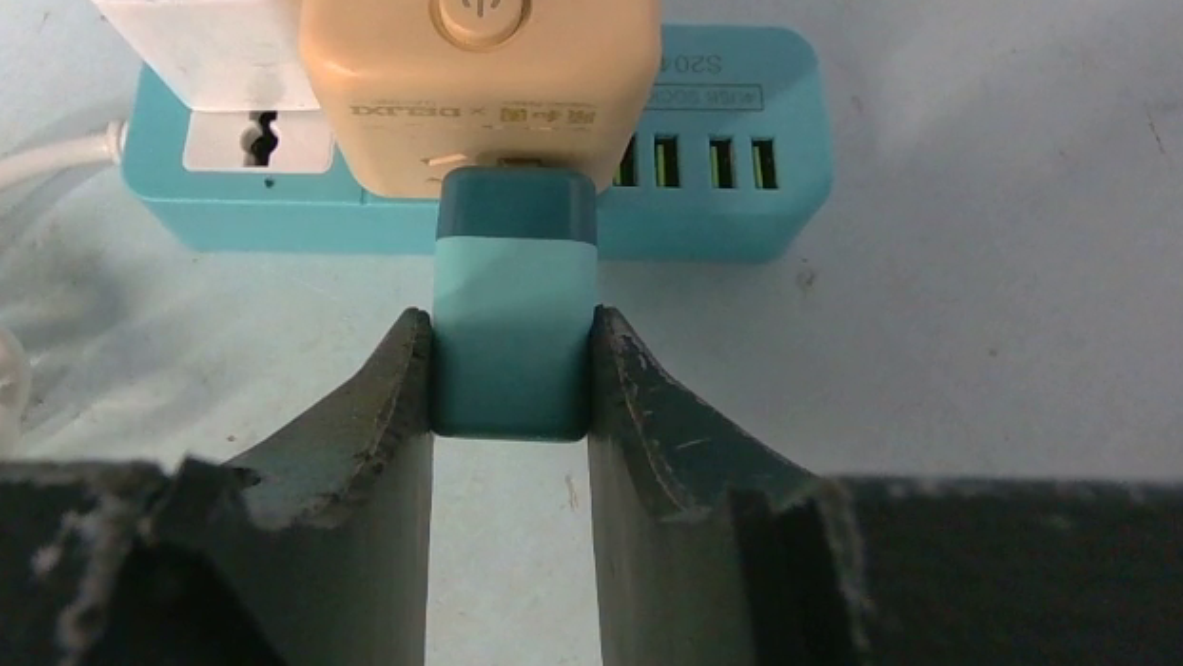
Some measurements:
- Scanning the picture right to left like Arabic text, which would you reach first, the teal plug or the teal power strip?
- The teal power strip
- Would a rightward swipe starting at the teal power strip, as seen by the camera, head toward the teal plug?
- No
